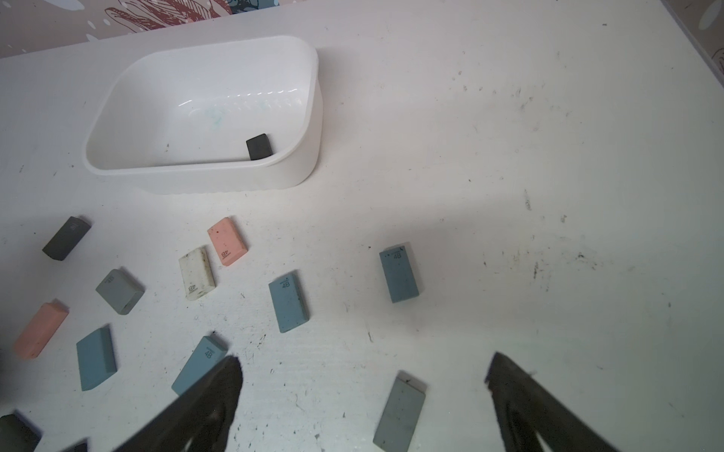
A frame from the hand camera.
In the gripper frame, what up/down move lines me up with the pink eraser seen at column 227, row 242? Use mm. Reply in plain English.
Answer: In gripper coordinates, the vertical correction needed to align with the pink eraser seen at column 227, row 242 is 46 mm down.
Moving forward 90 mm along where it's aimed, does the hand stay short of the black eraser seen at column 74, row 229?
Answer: yes
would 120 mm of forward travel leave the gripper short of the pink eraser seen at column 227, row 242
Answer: yes
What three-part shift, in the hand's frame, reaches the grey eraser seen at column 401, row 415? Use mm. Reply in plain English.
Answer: The move is 28 mm right, 127 mm down and 53 mm forward.
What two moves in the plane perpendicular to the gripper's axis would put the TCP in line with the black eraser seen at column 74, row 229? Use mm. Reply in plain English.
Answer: The sideways and vertical offset from the gripper's axis to the black eraser seen at column 74, row 229 is 341 mm left and 51 mm down.
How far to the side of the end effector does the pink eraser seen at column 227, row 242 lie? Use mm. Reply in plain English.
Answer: My estimate is 143 mm left.
